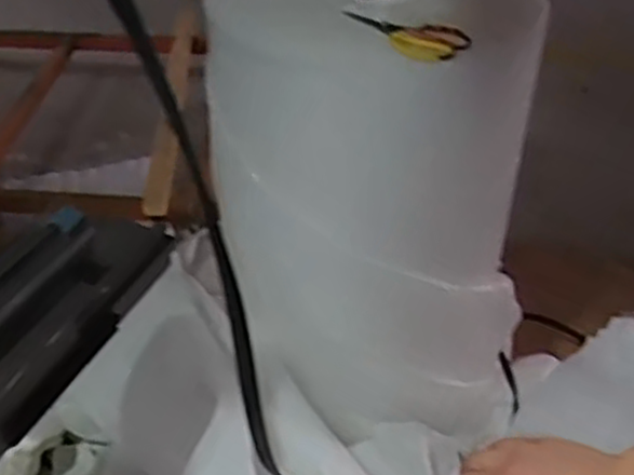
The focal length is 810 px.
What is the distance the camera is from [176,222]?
2.291 metres

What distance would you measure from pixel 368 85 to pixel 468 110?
16.0cm

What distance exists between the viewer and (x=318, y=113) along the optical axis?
1249 millimetres

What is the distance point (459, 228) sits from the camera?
138.1 cm

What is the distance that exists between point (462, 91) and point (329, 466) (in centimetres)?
61.9

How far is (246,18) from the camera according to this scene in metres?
1.187

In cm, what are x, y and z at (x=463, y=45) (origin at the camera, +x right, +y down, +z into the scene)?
(20.8, -27.3, 116.2)

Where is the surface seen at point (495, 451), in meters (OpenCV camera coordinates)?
(0.141, 0.170, 0.661)

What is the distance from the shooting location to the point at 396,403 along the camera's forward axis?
153.0cm

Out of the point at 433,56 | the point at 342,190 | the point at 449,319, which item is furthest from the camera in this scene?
the point at 449,319

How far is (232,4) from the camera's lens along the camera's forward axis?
3.865 feet

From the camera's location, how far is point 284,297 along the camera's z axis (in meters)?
1.424

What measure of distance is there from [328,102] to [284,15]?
14.8cm

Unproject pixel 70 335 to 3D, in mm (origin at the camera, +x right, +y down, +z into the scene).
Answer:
(-259, 103, 841)

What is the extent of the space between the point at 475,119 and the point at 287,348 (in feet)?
1.712

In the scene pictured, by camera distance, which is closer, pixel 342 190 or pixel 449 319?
pixel 342 190

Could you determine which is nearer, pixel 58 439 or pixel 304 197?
pixel 304 197

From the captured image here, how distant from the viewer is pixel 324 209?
1334 mm

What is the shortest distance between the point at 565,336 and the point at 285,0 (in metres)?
1.222

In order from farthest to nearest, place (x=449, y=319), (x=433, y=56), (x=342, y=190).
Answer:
(x=449, y=319)
(x=342, y=190)
(x=433, y=56)

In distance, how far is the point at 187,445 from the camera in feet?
4.209

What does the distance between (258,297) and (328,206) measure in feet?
0.717

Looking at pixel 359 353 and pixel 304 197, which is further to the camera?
pixel 359 353
